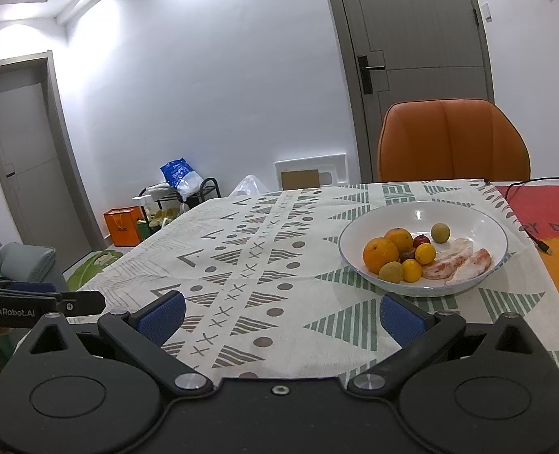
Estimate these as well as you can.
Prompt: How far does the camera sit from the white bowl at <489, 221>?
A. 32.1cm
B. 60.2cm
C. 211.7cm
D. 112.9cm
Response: A

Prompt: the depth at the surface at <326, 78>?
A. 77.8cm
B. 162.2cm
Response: B

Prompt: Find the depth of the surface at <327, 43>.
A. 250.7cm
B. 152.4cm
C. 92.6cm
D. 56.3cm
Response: B

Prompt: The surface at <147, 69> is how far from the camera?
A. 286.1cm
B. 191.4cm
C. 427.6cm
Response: B

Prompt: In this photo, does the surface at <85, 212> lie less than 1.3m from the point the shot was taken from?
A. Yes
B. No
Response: B

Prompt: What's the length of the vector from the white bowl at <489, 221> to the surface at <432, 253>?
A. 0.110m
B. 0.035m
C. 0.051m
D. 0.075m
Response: A

